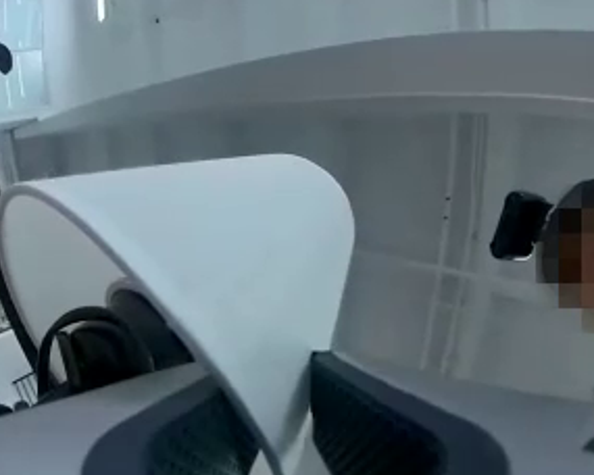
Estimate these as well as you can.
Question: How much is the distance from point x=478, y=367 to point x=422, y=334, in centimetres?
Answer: approximately 59 cm

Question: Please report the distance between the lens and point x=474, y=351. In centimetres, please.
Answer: approximately 255 cm

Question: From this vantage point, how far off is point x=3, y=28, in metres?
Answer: approximately 2.70 m

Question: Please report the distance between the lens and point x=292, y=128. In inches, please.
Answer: approximately 116 in

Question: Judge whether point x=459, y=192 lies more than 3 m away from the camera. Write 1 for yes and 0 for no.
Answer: 0

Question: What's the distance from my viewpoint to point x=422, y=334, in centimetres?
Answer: approximately 286 cm

